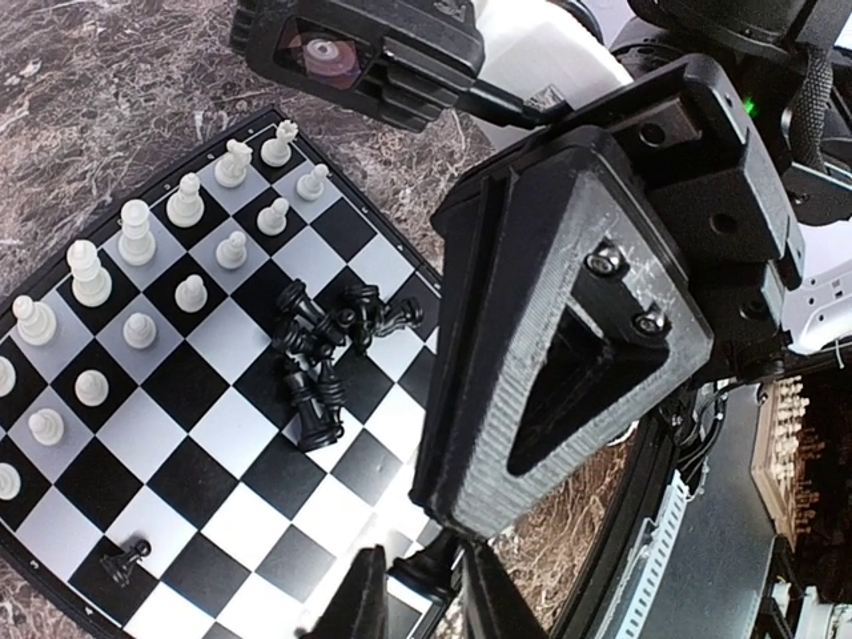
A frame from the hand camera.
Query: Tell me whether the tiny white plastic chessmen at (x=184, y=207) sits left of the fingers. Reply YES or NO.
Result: YES
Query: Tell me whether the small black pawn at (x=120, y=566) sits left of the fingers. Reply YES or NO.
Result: YES
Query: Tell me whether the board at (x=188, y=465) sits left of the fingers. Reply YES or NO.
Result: YES
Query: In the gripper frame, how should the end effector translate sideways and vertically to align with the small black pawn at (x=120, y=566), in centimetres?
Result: left: 12.6 centimeters; down: 6.6 centimeters
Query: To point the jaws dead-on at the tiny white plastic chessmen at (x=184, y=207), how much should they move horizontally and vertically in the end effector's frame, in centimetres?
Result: left: 11.6 centimeters; up: 5.7 centimeters
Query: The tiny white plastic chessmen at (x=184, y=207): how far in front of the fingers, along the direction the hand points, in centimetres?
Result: ~14.3 centimeters
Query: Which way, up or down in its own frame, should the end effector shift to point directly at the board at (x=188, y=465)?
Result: down
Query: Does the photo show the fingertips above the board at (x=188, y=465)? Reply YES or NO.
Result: NO
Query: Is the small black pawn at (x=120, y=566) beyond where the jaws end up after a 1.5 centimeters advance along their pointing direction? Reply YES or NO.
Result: YES
